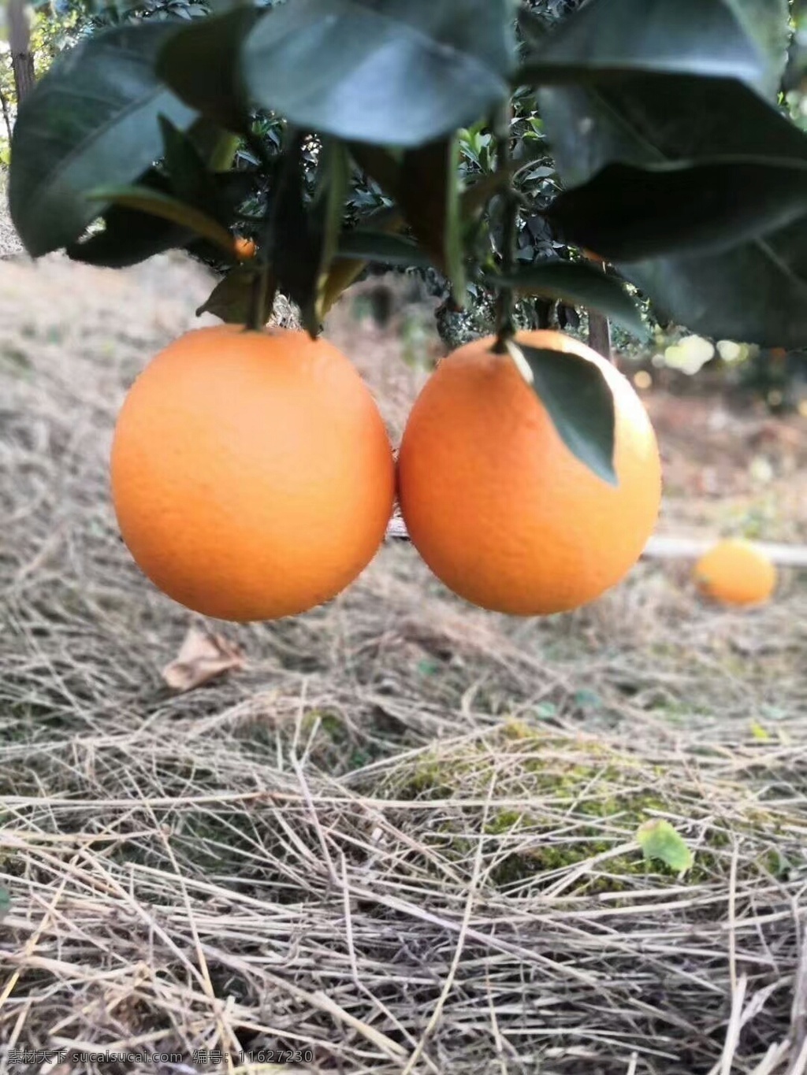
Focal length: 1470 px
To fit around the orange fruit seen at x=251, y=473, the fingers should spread 8.3 cm.
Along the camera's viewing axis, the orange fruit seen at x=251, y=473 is 42.5 cm out.
